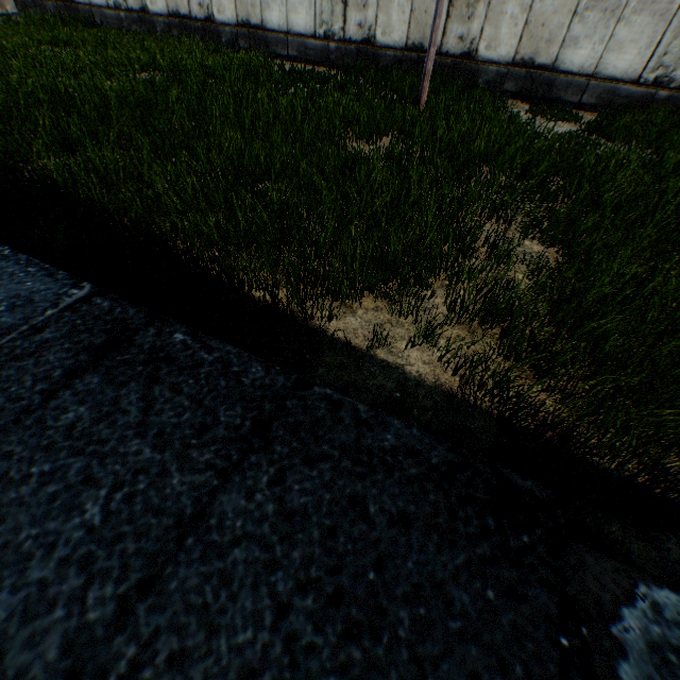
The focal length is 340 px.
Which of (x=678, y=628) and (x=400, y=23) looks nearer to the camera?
(x=678, y=628)

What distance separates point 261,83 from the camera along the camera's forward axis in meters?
9.98

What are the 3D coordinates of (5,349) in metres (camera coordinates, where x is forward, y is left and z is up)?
(2.56, 2.51, -0.07)

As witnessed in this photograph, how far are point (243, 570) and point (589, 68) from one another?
15.3 metres

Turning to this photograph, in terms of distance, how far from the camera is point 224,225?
4477mm

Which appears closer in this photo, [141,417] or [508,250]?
[141,417]

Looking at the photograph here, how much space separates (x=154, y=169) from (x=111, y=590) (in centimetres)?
598

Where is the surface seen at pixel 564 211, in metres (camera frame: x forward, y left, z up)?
(5.84, -3.86, 2.20)

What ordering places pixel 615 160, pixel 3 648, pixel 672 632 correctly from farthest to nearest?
pixel 615 160
pixel 672 632
pixel 3 648

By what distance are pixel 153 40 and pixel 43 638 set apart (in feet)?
64.5

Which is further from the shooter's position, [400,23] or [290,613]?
[400,23]

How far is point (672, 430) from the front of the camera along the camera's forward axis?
2.85 m

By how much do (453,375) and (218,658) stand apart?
277 centimetres

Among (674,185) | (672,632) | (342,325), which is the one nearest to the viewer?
(672,632)

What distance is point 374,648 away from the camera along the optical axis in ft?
5.04

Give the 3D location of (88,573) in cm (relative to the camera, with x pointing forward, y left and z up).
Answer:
(167, 123, -114)

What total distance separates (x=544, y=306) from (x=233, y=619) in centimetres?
363

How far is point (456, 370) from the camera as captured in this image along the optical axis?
3.38 meters

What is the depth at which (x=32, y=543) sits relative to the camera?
174cm

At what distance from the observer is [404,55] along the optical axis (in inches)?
482

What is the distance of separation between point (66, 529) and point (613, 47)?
1578 centimetres

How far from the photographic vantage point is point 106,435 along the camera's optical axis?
2.14m

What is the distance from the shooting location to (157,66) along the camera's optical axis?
450 inches
